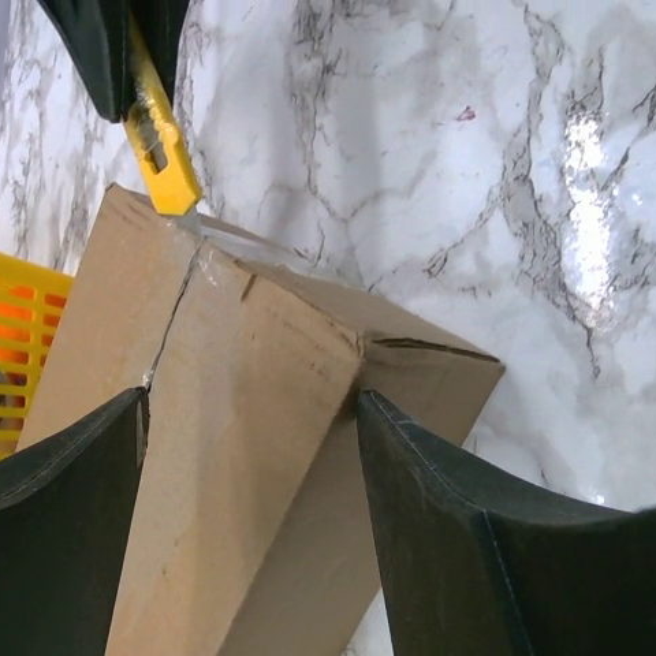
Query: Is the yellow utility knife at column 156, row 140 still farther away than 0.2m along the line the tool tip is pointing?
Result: No
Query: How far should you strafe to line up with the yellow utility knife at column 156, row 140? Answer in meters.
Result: Left by 0.037m
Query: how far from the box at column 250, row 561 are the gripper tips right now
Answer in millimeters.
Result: 50mm
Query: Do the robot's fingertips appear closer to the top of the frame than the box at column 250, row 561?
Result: Yes
